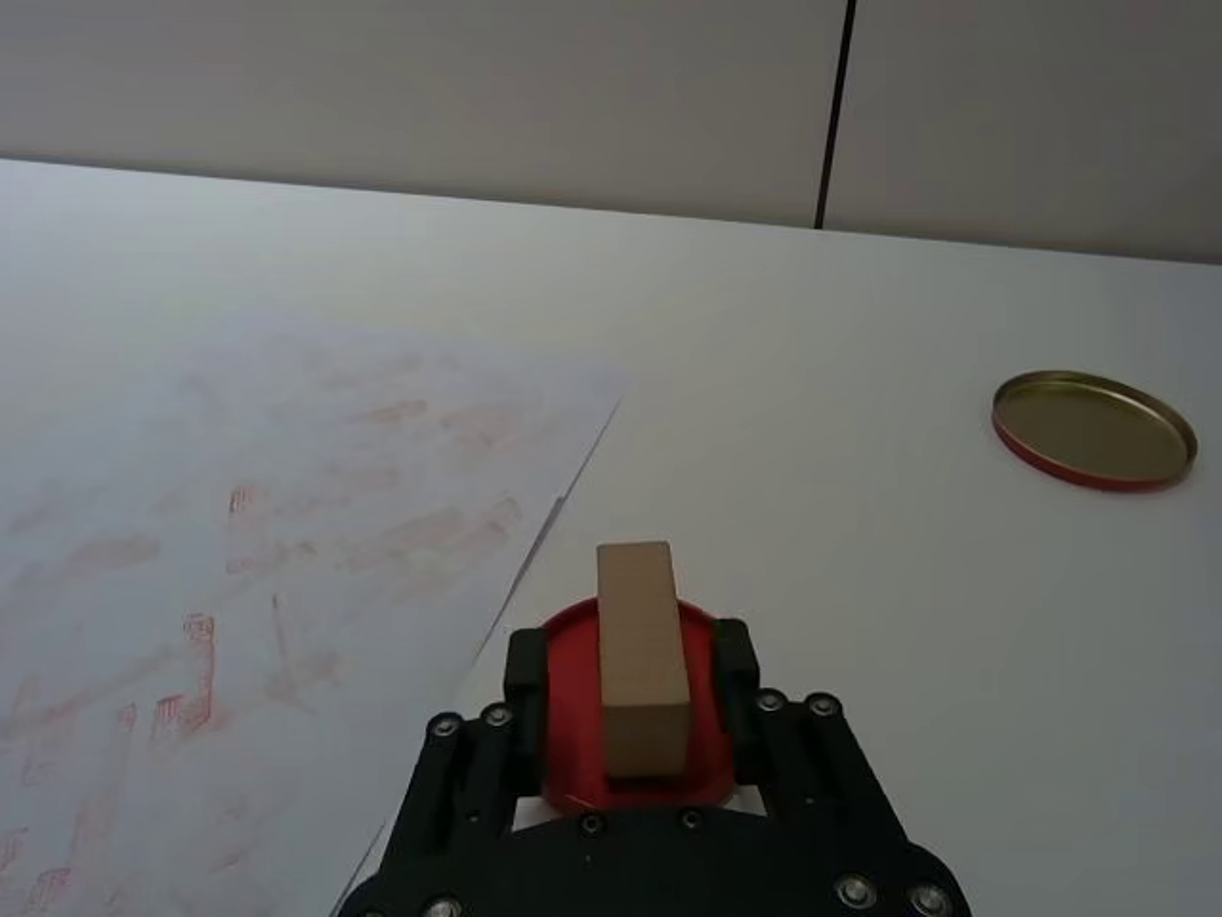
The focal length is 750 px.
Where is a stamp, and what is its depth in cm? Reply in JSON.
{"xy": [640, 660], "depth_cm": 16.0}
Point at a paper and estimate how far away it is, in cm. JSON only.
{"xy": [251, 575], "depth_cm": 24.2}
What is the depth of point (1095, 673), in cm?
20.8
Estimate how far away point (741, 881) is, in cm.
10.0
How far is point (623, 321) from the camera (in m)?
0.350
